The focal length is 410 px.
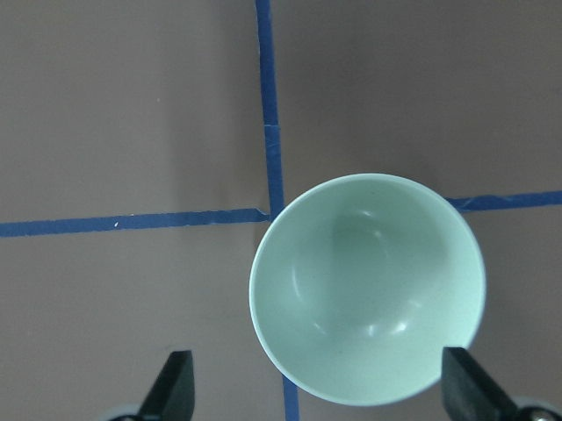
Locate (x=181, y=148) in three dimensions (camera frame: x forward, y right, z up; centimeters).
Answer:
(26.9, -6.7, 4.2)

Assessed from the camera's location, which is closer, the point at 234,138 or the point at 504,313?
the point at 234,138

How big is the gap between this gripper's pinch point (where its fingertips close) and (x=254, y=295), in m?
0.07

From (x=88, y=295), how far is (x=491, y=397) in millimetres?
254

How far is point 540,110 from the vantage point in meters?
0.28

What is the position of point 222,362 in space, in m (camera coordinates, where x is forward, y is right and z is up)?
(0.290, -0.043, -0.107)

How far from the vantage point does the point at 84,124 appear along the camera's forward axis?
264 millimetres

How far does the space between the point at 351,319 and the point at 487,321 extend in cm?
10.3

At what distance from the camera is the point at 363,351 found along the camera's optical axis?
0.878 ft

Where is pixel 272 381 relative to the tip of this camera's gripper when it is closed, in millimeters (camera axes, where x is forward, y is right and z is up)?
(134, -20, -65)

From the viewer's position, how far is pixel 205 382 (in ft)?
0.96

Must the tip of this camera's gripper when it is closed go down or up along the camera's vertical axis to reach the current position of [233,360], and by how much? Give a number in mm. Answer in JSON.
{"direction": "down", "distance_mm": 49}

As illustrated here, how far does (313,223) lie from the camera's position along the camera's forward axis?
0.26 meters

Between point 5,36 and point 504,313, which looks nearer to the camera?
point 5,36

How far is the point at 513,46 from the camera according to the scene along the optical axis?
268 millimetres

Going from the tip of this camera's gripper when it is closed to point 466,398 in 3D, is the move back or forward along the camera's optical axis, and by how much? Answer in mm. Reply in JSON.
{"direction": "back", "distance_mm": 35}

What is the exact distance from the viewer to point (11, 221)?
0.27 metres

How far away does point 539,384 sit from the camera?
30.3cm

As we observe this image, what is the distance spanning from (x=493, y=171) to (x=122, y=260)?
0.26 metres

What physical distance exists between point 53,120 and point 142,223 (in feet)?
0.28

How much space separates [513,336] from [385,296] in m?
0.11

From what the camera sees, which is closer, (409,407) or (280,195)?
(280,195)

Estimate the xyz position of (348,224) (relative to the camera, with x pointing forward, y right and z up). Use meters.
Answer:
(0.271, 0.043, -0.009)

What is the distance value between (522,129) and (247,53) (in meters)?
0.19

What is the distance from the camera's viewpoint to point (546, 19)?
0.27 metres
